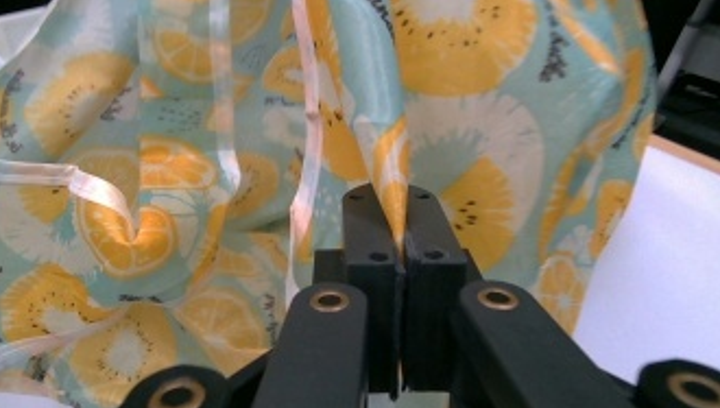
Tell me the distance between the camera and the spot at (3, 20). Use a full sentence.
Relative to the camera, the spot at (3, 20) sits at a depth of 444 mm.
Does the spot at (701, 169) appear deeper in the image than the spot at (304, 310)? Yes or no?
Yes
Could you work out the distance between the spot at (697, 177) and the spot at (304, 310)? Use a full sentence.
A straight line from the spot at (697, 177) to the spot at (304, 310) would be 423 mm long.
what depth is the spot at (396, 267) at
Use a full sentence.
Looking through the camera, the spot at (396, 267) is about 80 mm away.
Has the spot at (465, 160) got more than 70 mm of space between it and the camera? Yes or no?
Yes
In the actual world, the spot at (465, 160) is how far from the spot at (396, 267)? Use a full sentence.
The spot at (465, 160) and the spot at (396, 267) sit about 88 mm from each other.
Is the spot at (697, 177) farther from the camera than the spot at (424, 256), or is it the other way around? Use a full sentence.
Between the spot at (697, 177) and the spot at (424, 256), the one lying at greater depth is the spot at (697, 177).
